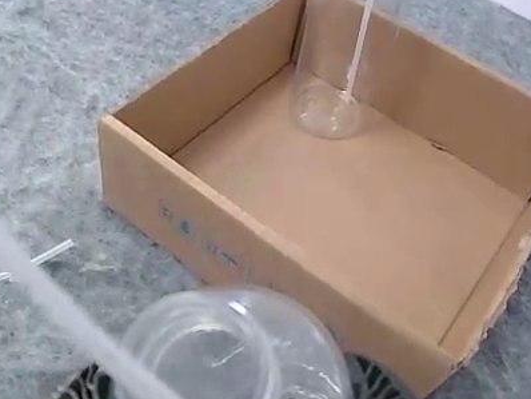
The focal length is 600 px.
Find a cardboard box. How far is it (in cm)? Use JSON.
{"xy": [399, 227], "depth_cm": 27.4}
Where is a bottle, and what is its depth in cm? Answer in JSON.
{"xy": [246, 354], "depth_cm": 11.8}
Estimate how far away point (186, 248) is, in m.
0.24
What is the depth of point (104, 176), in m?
0.25
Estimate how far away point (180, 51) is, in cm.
32.5
